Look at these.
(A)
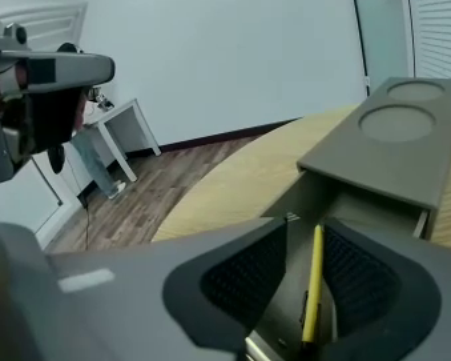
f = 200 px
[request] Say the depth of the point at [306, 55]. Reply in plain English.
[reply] Somewhere near 129.5 cm.
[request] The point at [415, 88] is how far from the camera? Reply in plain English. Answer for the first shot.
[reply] Around 16.4 cm.
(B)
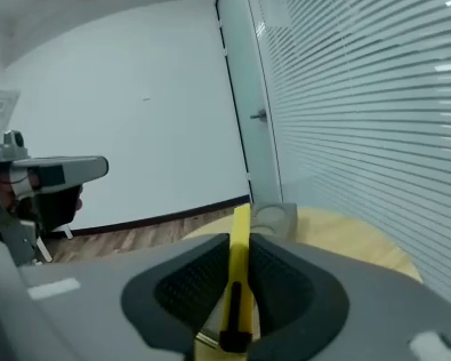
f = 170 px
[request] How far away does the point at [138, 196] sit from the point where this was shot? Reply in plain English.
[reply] 190.9 cm from the camera.
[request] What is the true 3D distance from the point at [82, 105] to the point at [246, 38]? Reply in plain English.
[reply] My estimate is 181.9 cm.
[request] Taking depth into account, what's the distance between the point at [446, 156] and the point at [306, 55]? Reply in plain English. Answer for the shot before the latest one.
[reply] I get 161.8 cm.
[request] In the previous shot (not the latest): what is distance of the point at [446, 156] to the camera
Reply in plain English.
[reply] Depth: 8.6 cm.
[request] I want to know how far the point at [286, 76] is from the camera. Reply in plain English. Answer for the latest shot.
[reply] Maybe 62.9 cm.
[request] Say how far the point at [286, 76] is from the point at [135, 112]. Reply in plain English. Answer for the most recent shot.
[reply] Around 155.6 cm.
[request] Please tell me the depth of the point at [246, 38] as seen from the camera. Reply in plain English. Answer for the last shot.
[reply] 85.1 cm, roughly.
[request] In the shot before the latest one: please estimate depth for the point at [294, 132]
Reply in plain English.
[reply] The point at [294, 132] sits about 35.1 cm away.
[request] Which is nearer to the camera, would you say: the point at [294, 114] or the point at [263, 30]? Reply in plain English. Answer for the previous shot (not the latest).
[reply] The point at [263, 30] is nearer the lens.
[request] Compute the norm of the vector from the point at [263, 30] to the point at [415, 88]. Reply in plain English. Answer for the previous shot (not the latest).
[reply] roughly 155.5 cm
